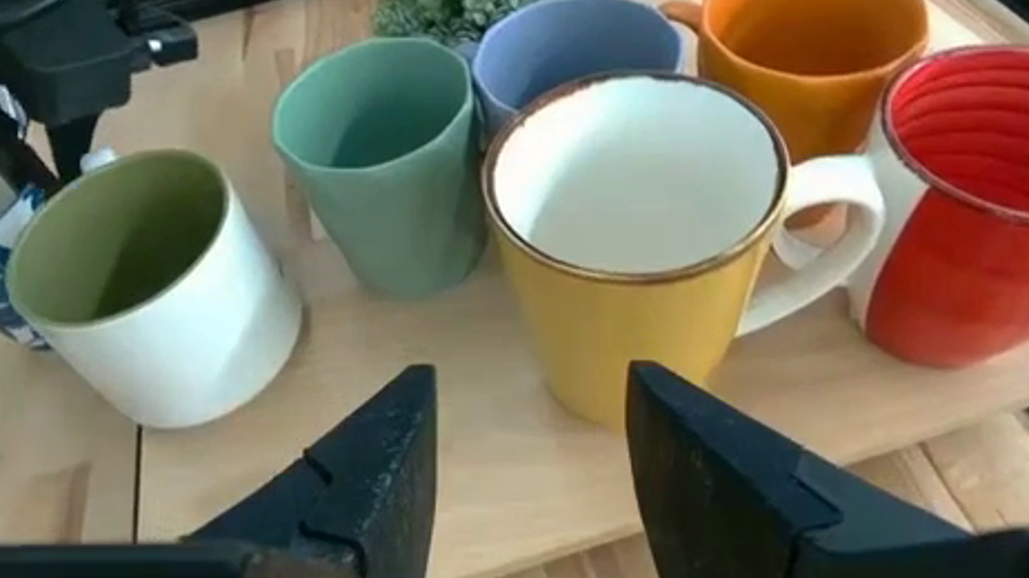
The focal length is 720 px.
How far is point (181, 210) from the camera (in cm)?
34.4
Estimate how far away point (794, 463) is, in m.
0.072
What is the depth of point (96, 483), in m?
0.375
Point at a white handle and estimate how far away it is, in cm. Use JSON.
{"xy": [832, 178], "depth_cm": 24.5}
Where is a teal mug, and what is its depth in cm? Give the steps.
Location: (372, 127)
Opposite edges: (366, 41), (388, 294)
Apparent size = sqrt((388 - 366)**2 + (294 - 41)**2) = 254 px
Physical size ~ 11.9 cm
Distance = focal length * physical size / apparent size = 720 * 11.9 / 254 = 33.7 cm
